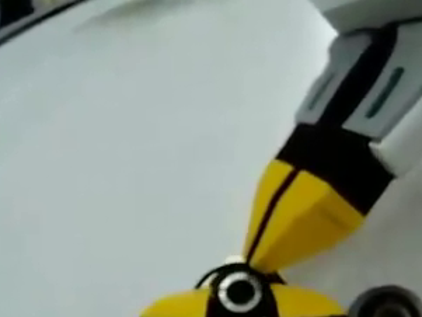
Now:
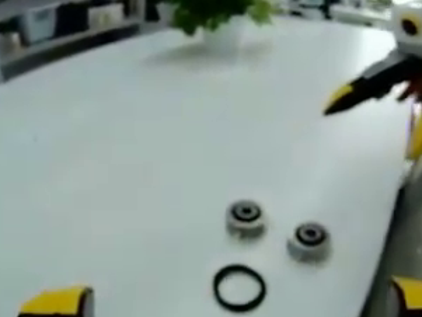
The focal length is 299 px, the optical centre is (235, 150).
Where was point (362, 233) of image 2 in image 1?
out of view
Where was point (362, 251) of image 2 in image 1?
out of view
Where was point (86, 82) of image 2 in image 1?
[11, 68]
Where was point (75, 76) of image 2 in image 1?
[2, 65]
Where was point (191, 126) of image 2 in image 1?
[130, 103]
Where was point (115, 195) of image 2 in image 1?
[13, 257]
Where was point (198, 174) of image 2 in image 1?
[140, 195]
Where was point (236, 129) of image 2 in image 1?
[200, 95]
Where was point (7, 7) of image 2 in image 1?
out of view
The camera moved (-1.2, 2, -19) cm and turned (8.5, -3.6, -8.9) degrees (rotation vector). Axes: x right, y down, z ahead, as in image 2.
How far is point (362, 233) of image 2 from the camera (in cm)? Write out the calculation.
In image 1: out of view, so can't triangulate
Depth by eye ≈ 29.6 cm
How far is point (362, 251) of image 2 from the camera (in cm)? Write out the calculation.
In image 1: out of view, so can't triangulate
Depth by eye ≈ 27.5 cm
